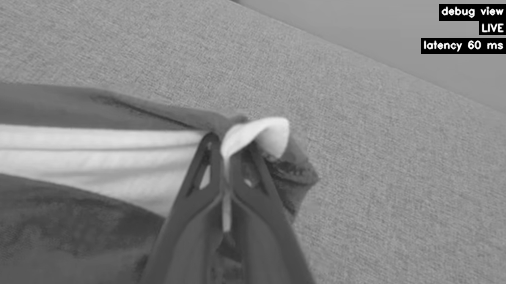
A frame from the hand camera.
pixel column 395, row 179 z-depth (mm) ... 226
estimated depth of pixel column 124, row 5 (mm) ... 238
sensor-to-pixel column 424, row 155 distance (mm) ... 243
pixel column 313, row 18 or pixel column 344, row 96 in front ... pixel column 344, row 96
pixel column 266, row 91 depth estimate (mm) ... 232
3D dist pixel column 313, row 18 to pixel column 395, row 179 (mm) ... 417
